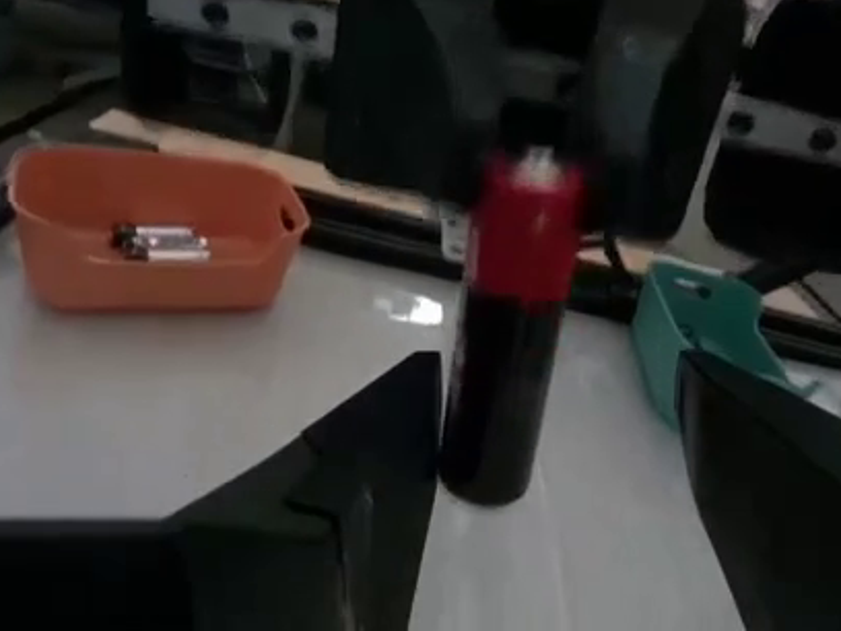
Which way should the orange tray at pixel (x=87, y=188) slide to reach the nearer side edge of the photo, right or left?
left
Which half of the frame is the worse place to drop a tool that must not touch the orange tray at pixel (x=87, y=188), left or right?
left
